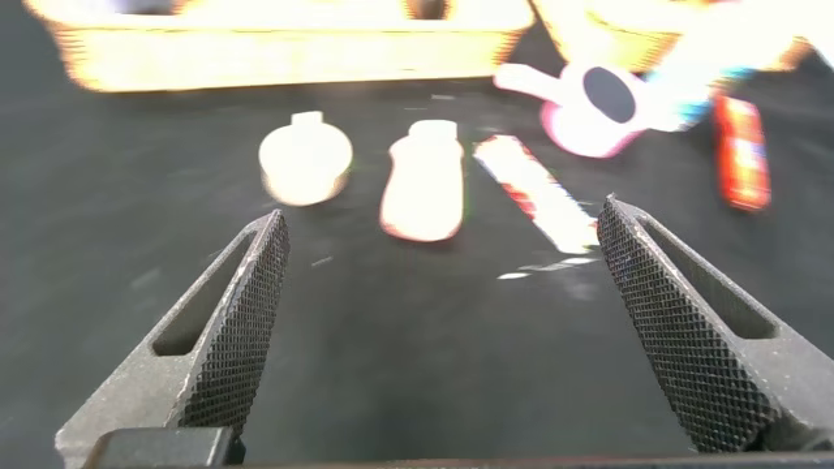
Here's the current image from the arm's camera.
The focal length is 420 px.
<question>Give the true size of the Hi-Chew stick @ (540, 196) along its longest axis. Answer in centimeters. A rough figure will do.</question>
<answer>14 centimeters</answer>
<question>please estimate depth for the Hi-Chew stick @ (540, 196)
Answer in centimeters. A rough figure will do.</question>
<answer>40 centimeters</answer>
